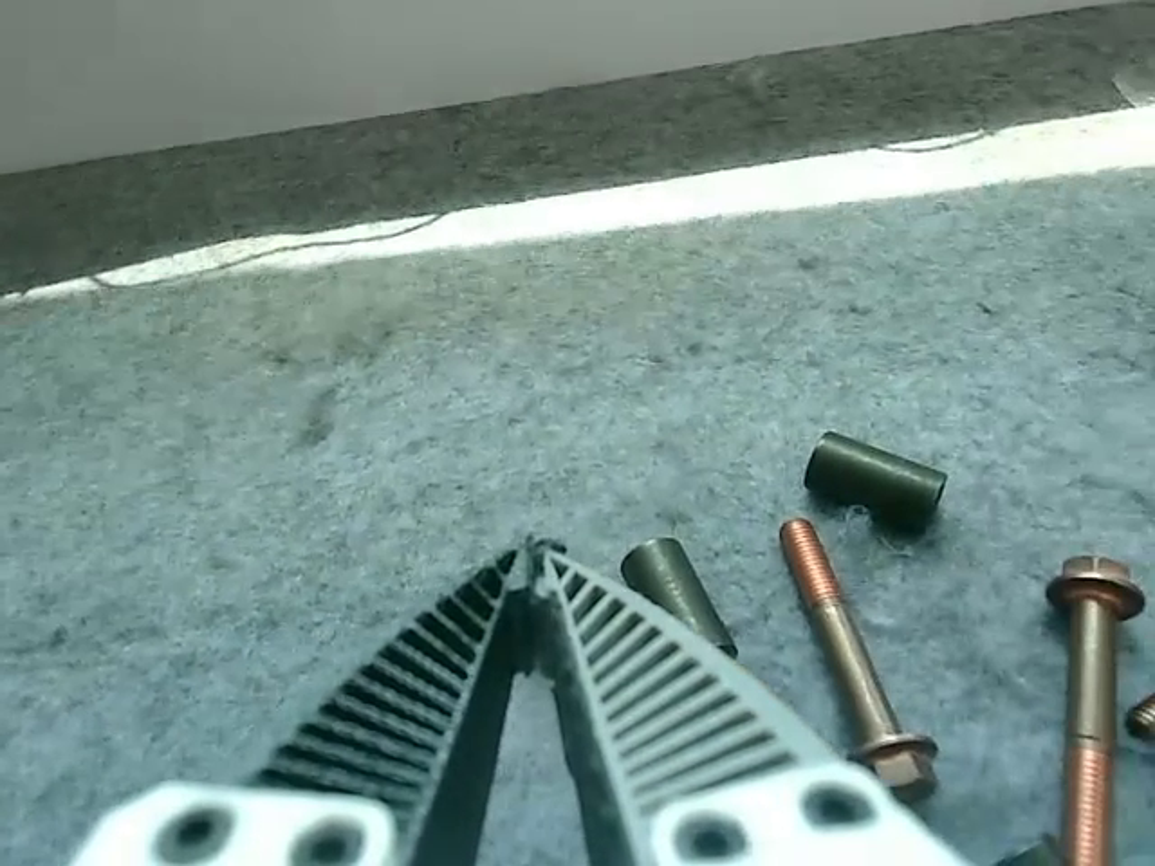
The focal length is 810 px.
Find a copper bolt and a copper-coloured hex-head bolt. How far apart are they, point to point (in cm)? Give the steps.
Copper bolt: at (1141, 717), depth ≈ 18.1 cm
Copper-coloured hex-head bolt: at (899, 756), depth ≈ 17.4 cm
Difference across the image ≈ 5.8 cm
Depth difference = 18.1 − 17.4 = 0.7 cm
Distance = √(difference across the image² + depth difference²) = √(5.8² + 0.7²) = 5.8 cm
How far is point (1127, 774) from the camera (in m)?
0.179
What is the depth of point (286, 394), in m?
0.291
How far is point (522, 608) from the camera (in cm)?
12.0
